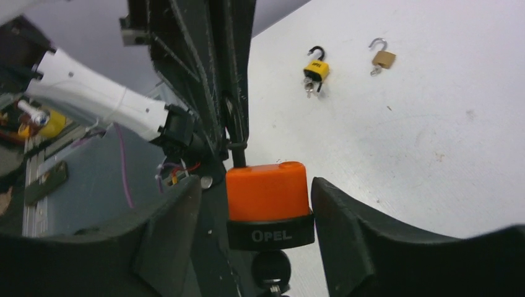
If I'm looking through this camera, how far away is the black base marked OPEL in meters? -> 0.131 m
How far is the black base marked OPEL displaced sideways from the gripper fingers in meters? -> 0.008 m right
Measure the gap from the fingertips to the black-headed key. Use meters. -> 0.045 m
